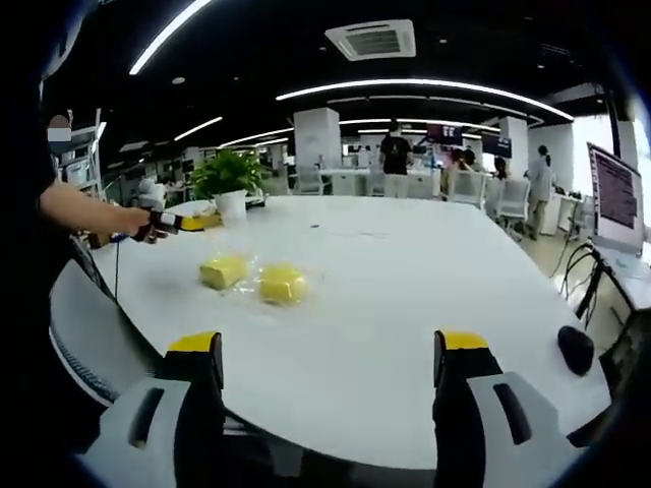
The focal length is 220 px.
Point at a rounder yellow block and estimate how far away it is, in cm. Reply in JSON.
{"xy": [283, 285], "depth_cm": 34.2}
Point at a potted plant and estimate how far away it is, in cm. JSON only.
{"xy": [231, 175], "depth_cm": 82.6}
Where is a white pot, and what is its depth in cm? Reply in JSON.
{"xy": [231, 203], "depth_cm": 87.2}
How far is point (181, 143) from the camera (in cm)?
453.8
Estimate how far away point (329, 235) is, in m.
0.646
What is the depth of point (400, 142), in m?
2.561
